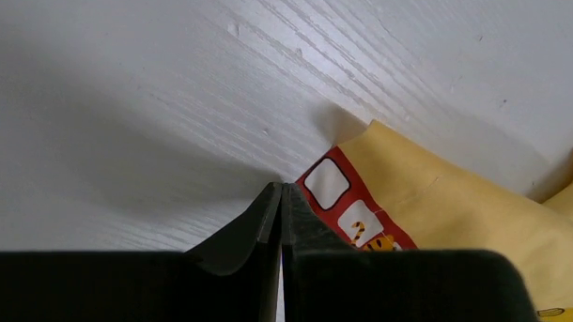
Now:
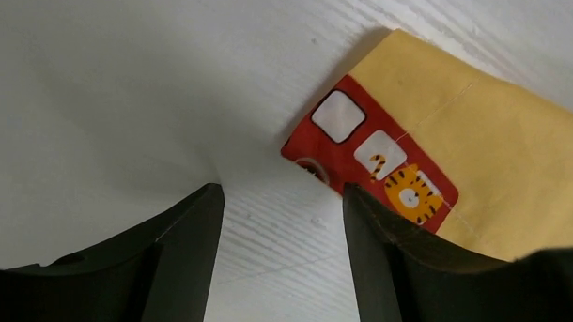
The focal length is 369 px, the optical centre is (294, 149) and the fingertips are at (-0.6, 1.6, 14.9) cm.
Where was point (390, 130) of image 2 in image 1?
[369, 201]
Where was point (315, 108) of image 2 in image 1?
[307, 173]
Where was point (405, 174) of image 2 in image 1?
[382, 243]
